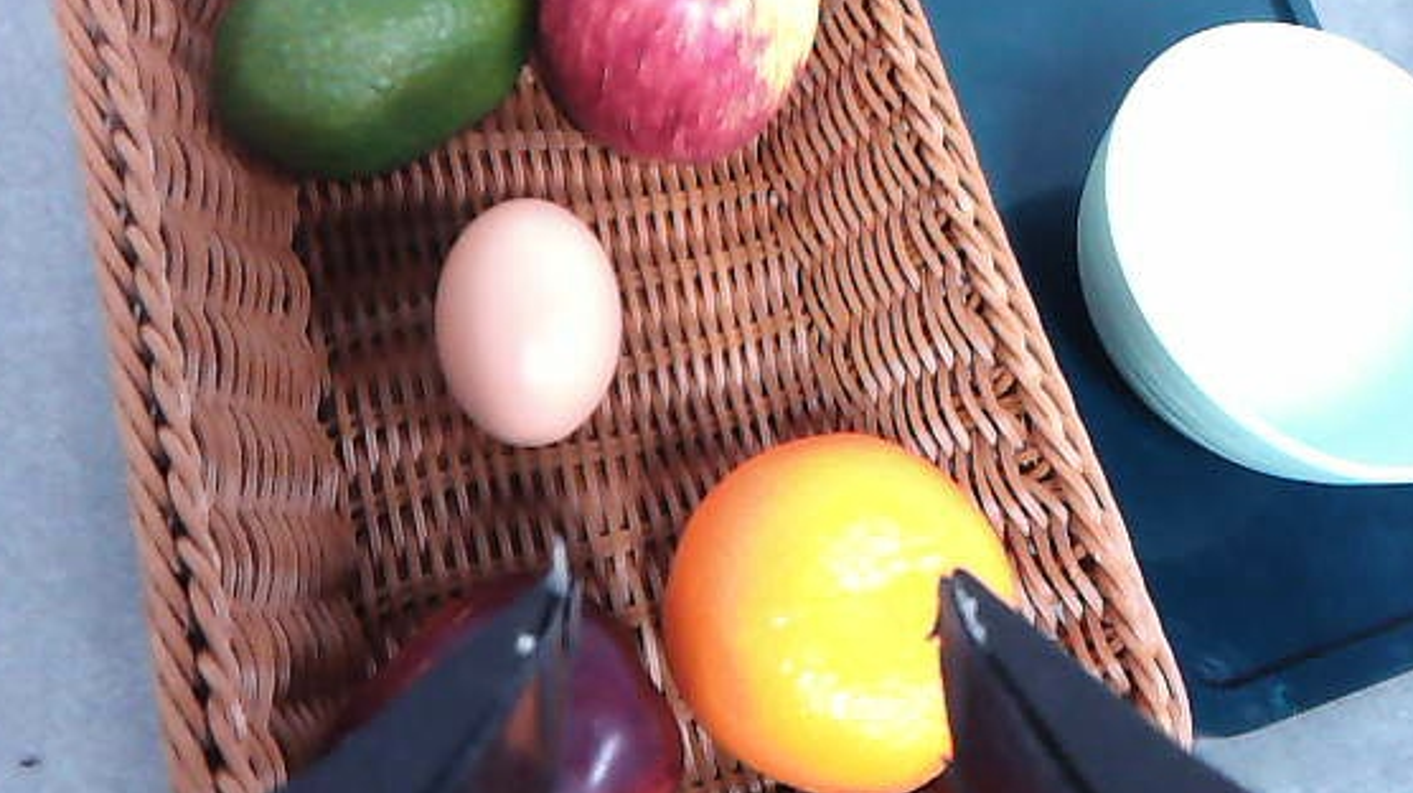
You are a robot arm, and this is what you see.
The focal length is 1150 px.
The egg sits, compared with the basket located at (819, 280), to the left in the photo.
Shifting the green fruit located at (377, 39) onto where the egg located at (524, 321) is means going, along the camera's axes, 0.033 meters to the right, 0.064 meters down and 0.001 meters back.
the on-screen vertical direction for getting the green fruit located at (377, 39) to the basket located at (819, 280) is down
